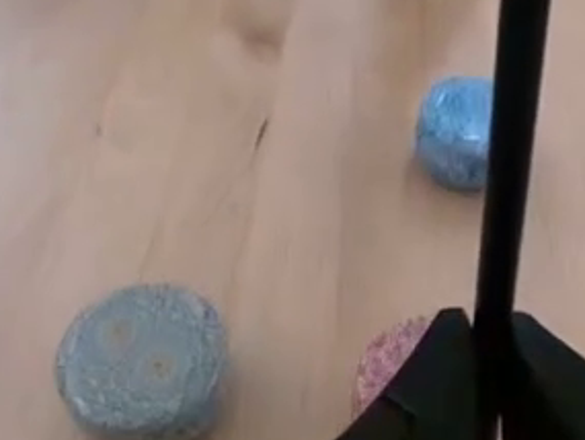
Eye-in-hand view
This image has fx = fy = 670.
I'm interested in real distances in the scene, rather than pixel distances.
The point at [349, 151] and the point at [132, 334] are 0.171 m apart.
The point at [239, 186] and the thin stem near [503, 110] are 0.295 m apart.
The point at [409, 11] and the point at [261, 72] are 0.127 m apart.
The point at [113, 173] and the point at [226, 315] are 0.108 m apart.
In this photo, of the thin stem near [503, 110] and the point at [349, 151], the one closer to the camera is the thin stem near [503, 110].
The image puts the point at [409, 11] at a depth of 0.479 m.
